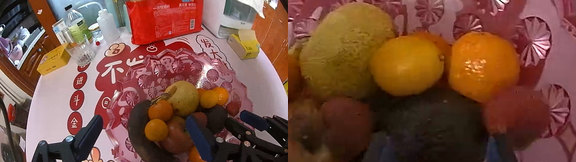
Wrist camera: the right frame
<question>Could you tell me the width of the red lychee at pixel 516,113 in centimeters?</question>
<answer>Approx. 3.1 cm.</answer>
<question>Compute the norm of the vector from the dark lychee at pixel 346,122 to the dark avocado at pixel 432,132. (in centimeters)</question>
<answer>Approx. 4.4 cm.</answer>
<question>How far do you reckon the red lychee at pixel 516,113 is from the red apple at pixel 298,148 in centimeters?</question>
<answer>Approx. 11.5 cm.</answer>
